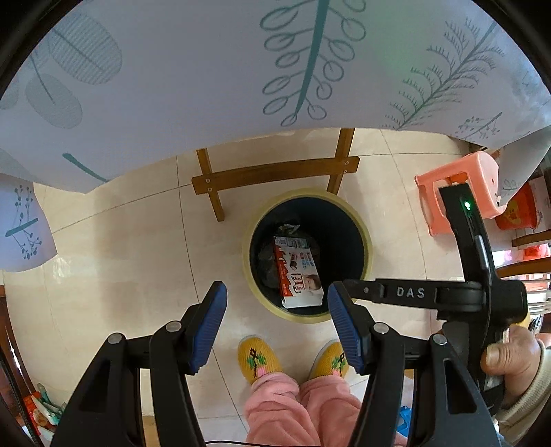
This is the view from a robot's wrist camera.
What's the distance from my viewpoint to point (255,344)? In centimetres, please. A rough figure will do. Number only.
52
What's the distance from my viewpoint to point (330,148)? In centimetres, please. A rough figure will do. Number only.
68
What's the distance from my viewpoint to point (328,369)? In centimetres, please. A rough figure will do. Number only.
50
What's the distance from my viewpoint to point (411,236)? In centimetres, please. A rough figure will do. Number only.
66
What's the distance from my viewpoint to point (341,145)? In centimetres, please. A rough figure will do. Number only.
49
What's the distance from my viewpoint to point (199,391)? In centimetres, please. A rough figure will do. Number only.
51
